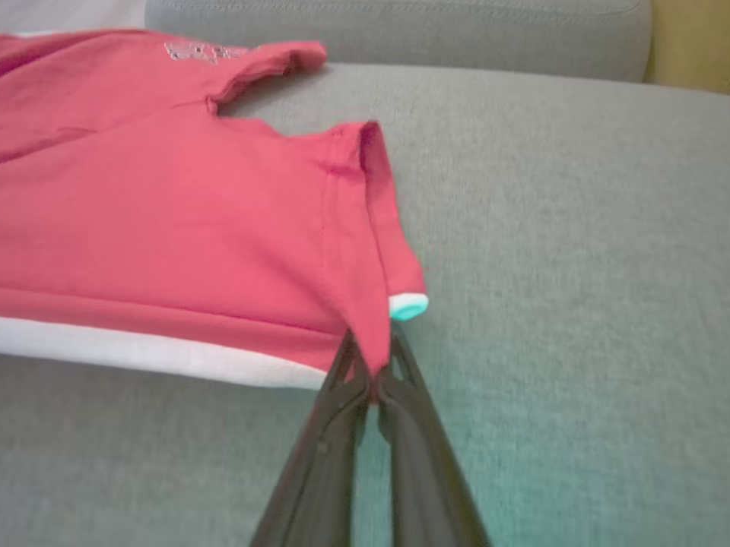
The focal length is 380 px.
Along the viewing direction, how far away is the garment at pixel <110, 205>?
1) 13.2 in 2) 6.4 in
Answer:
2
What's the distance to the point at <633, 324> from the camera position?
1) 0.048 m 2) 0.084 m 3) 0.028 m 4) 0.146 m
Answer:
4
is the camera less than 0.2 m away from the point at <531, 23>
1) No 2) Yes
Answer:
1
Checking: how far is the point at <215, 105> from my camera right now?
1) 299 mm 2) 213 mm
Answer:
2
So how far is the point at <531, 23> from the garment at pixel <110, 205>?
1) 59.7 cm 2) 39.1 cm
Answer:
2
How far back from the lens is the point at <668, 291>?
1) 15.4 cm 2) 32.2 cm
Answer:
1
